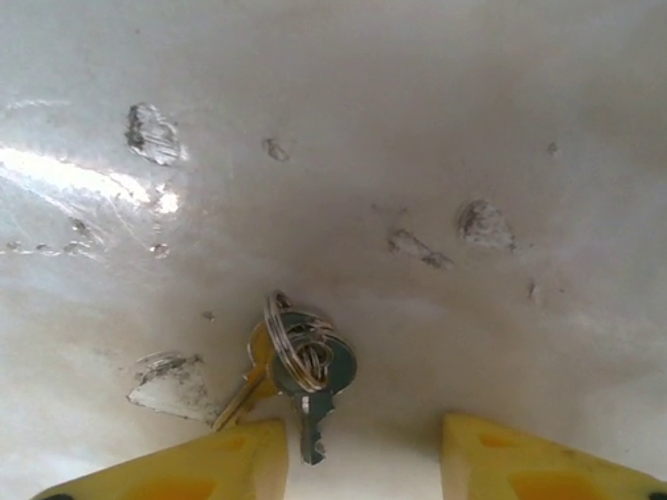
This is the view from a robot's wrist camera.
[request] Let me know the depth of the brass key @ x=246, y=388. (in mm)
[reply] 87 millimeters
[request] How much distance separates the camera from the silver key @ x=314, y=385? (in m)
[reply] 0.082 meters
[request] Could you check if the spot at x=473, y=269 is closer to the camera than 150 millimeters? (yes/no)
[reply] yes
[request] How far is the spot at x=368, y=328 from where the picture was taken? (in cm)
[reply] 8.1 centimeters
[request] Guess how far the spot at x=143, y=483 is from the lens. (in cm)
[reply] 7.2 centimeters
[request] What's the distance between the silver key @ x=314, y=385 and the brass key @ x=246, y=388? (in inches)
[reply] 0.5 inches
